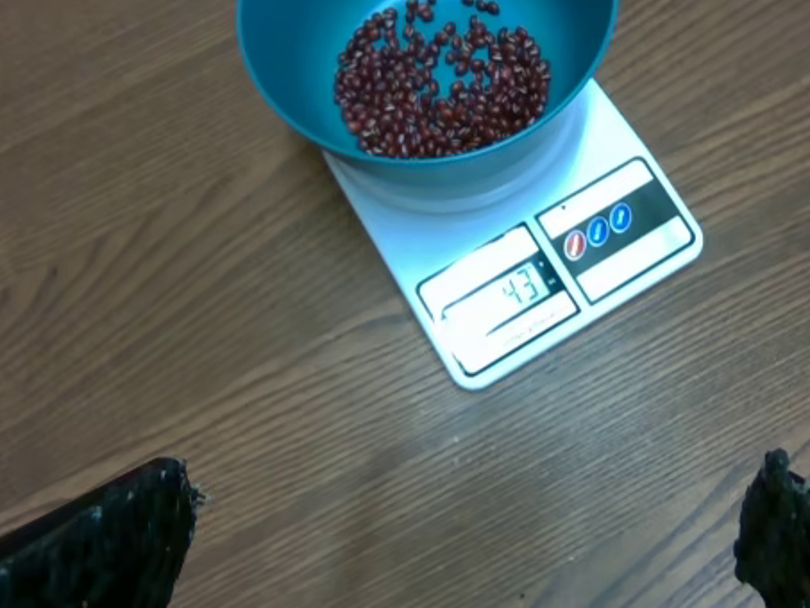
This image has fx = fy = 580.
### What lateral offset do the fingertips have to make up to be aligned with the scale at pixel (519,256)?
Options: left by 0.023 m | right by 0.023 m
right by 0.023 m

### Along the line the hand is pointing, how far ahead of the fingertips does the scale lie?
Options: 0.211 m | 0.120 m
0.211 m

### Is the blue bowl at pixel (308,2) left or right of the robot hand?
Options: left | right
left

### How much approach distance remains between the fingertips and the blue bowl?
Options: 0.256 m | 0.500 m
0.256 m

